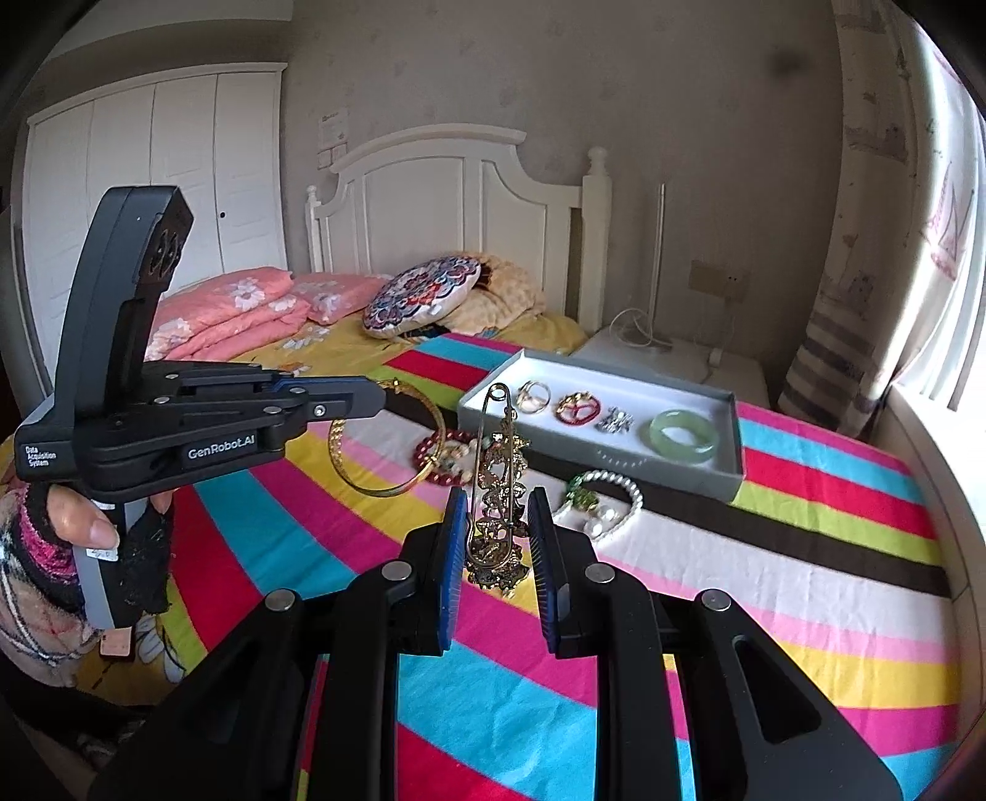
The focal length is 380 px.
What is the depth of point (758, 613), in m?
0.196
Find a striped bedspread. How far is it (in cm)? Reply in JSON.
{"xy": [494, 696], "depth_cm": 17.3}
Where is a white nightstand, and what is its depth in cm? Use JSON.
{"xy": [737, 374], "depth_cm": 85.0}
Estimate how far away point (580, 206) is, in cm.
101.6
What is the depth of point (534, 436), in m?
0.363
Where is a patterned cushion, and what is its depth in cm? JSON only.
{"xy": [416, 299], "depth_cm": 95.5}
